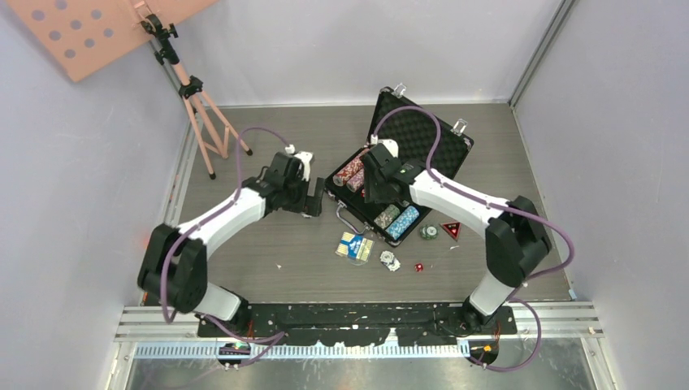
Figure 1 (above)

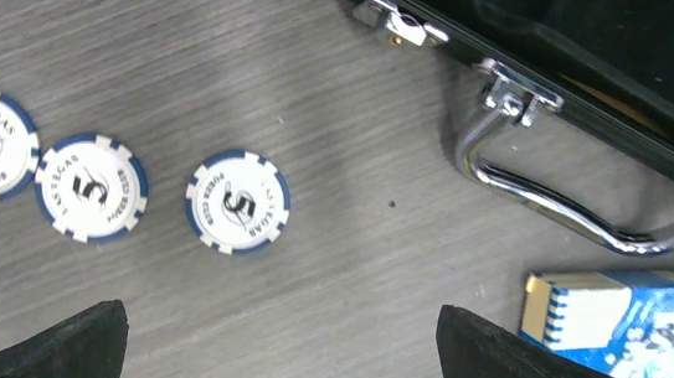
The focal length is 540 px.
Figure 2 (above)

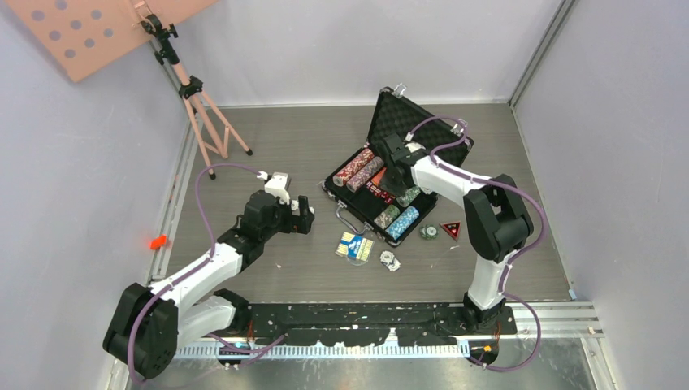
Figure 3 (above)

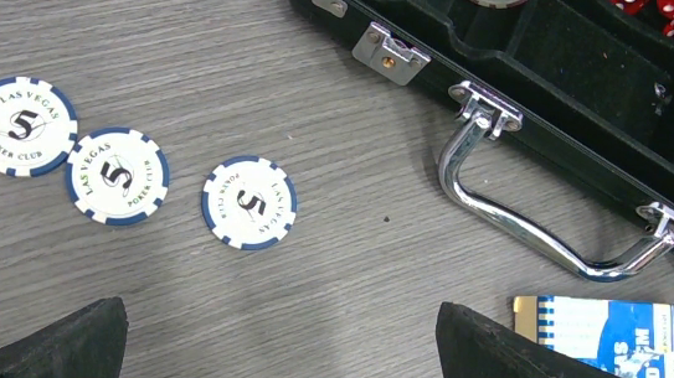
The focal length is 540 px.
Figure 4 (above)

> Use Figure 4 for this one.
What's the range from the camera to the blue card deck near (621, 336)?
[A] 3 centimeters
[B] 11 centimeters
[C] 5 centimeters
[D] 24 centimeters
[D]
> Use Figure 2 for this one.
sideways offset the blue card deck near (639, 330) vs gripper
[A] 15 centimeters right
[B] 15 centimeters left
[A]
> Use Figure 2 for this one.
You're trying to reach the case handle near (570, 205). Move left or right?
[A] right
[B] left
[A]
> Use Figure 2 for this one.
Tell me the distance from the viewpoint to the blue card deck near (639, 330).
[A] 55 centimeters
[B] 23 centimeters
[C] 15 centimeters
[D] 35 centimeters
[B]
